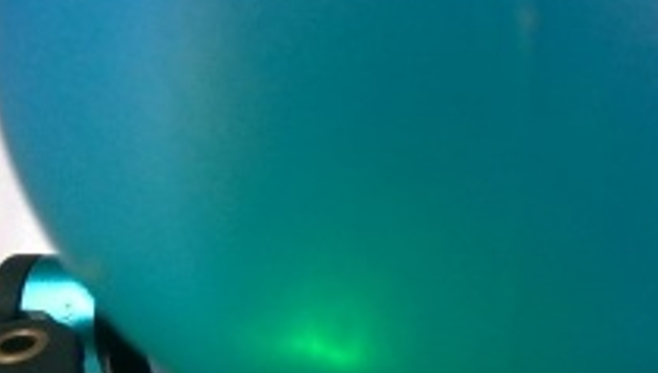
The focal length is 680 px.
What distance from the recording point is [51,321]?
2.87 inches

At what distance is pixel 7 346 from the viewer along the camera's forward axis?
0.069 m

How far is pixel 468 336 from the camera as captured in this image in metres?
0.058

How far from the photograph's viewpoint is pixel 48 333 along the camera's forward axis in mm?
71

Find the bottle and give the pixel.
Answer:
(471, 117)

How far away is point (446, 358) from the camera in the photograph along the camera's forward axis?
0.191ft

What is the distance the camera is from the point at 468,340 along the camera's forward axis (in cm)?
5.8
